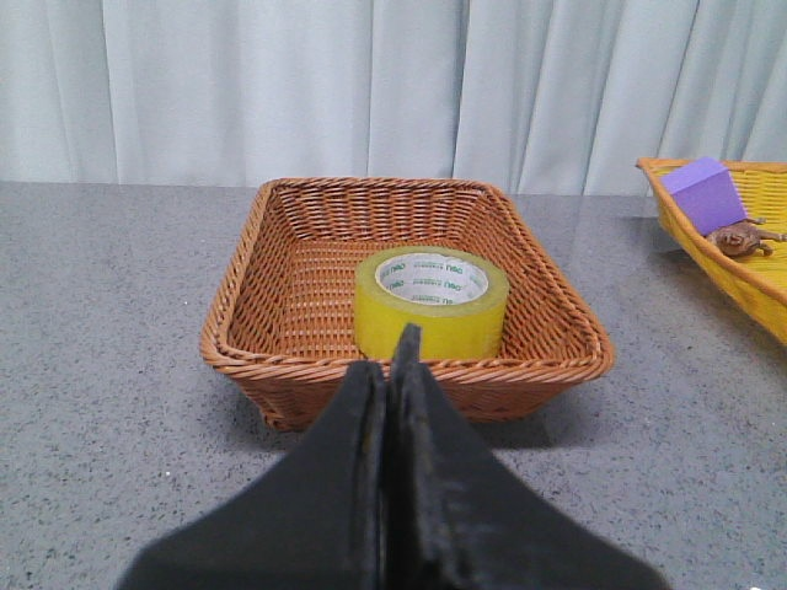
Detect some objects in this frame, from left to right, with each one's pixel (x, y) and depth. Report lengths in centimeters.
1. brown basket: [278, 323], 46.1 cm
2. yellow tape roll: [458, 299], 46.8 cm
3. purple block: [703, 188], 61.9 cm
4. brown turtle toy: [740, 239], 59.8 cm
5. yellow basket: [756, 282], 46.8 cm

